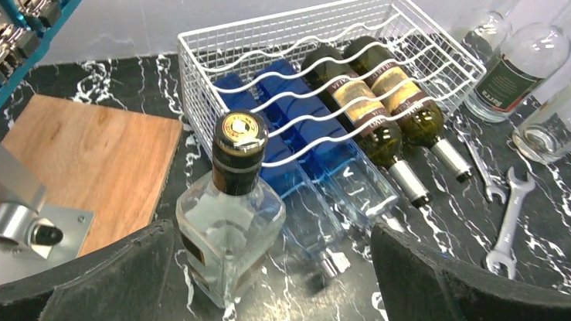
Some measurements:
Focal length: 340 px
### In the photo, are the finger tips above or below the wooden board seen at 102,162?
In the photo, the finger tips are below the wooden board seen at 102,162.

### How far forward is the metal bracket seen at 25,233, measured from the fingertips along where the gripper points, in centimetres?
That'd be 9.6 centimetres.

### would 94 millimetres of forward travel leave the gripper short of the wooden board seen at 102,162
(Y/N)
Y

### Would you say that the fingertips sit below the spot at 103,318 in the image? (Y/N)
N.

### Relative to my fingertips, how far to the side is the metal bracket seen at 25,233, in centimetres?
Estimate: 25.0 centimetres left.

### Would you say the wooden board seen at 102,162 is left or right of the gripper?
left

